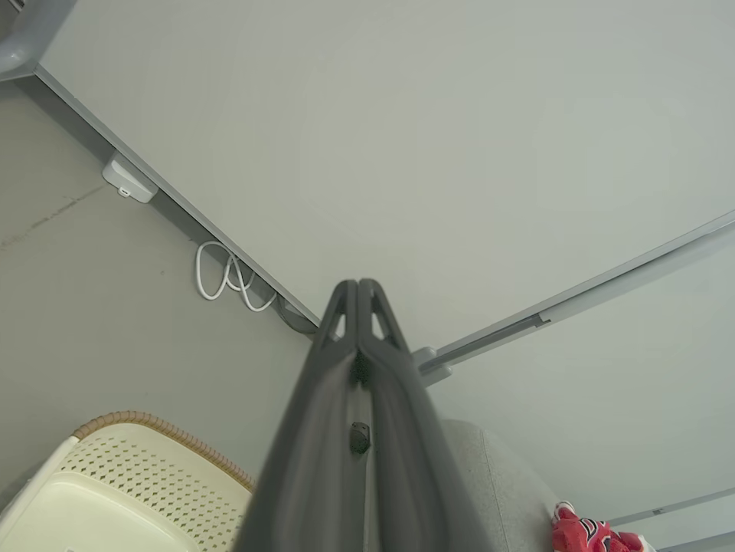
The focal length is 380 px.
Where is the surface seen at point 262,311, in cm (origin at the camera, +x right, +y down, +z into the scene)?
(-23.4, 8.0, 84.8)

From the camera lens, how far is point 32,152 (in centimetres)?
58.0

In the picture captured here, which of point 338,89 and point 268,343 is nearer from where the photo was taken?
point 338,89

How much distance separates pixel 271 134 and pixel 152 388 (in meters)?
0.445

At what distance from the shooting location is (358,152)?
2.102 feet

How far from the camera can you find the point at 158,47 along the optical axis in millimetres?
552

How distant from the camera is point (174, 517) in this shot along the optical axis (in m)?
0.472

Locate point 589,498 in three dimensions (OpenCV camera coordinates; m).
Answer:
(0.802, 0.806, 1.346)

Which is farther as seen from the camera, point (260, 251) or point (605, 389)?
point (605, 389)

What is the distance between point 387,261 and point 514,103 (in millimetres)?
362

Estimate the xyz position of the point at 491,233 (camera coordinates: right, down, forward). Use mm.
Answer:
(241, -83, 724)

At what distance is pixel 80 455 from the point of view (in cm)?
39.7

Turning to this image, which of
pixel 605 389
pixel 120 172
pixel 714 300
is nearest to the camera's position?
pixel 120 172

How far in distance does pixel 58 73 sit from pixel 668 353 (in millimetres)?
1372

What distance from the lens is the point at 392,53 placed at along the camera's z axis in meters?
0.548

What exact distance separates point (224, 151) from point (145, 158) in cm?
14.9

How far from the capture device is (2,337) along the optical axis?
17.44 inches

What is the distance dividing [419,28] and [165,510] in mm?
734

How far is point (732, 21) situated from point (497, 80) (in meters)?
0.345

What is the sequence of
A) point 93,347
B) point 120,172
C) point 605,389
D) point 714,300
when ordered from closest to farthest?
1. point 93,347
2. point 120,172
3. point 714,300
4. point 605,389

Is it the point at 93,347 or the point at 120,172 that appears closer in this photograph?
the point at 93,347

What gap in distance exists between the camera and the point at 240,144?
63.8 centimetres

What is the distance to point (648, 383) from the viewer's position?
0.961 meters
